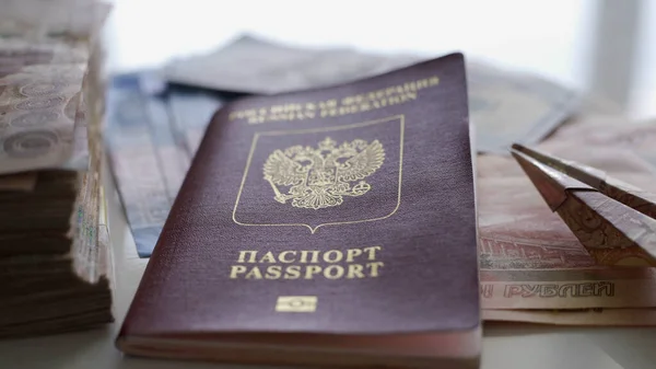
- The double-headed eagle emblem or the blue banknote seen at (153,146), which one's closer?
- The double-headed eagle emblem
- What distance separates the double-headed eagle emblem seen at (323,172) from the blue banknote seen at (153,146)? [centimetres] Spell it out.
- Nine centimetres
